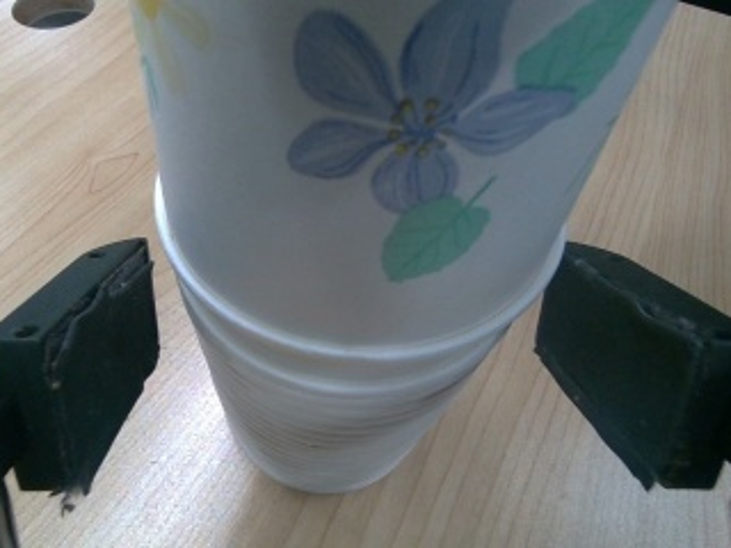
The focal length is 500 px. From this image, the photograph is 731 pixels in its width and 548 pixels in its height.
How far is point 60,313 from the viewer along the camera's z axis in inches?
2.64

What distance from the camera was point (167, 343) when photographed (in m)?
0.18

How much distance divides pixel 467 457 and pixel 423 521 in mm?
27

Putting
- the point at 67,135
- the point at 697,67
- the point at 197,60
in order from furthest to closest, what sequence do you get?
the point at 697,67
the point at 67,135
the point at 197,60

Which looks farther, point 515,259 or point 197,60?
point 515,259

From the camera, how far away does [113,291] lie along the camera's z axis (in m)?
0.08

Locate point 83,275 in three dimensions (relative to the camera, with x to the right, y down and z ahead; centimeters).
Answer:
(-4.7, 0.0, 7.7)

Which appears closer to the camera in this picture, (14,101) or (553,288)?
(553,288)

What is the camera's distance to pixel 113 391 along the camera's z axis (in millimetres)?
78

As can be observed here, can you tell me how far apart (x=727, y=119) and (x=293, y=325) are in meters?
0.34

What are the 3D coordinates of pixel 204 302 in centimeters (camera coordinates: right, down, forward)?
(-2.5, 0.4, 7.5)

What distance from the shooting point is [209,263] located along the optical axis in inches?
2.69

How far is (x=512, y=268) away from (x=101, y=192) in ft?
0.69

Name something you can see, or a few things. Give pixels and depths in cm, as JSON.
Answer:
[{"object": "bottom cup", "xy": [336, 421], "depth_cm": 8.7}]

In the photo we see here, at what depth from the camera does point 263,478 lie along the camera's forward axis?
0.538ft

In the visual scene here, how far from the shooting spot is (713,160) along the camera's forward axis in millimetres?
284

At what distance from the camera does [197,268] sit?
0.237ft

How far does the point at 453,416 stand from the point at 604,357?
113mm
